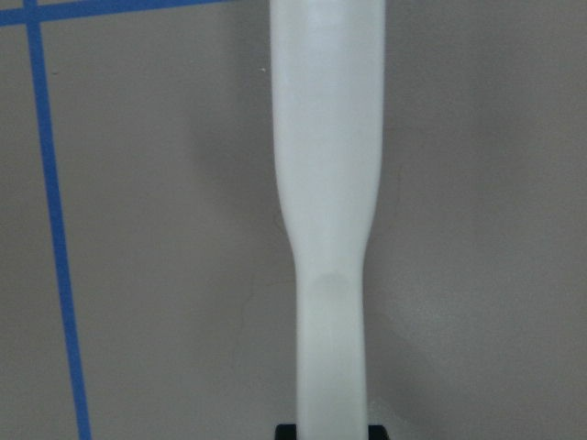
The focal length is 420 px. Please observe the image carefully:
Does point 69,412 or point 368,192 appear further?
point 69,412

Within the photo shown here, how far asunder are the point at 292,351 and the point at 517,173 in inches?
7.22

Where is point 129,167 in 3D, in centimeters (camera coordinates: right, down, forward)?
(-11.0, -3.4, 28.3)

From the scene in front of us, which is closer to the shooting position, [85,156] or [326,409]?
[326,409]

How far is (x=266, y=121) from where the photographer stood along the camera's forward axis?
269 mm

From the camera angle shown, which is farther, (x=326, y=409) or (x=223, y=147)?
(x=223, y=147)

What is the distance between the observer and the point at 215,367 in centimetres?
29.7

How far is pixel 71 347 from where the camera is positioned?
307 mm

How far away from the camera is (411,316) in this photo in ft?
0.906

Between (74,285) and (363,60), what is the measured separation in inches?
10.24

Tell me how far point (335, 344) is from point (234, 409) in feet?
0.625

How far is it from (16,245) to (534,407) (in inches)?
14.54

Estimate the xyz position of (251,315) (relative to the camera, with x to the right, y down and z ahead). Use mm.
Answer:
(-29, 66, 289)

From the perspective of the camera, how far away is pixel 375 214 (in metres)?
0.270

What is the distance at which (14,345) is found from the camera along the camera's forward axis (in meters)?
0.312

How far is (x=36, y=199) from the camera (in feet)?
0.963

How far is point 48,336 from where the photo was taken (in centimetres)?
30.8

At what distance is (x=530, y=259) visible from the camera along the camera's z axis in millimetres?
263

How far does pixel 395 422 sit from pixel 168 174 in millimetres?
226

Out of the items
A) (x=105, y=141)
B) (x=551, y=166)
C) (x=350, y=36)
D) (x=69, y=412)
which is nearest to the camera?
(x=350, y=36)

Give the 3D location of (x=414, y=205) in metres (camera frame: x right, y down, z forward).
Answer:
(0.075, -0.008, 0.266)

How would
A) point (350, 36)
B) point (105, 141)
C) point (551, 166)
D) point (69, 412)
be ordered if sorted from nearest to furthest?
point (350, 36), point (551, 166), point (105, 141), point (69, 412)

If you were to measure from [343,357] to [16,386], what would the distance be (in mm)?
295
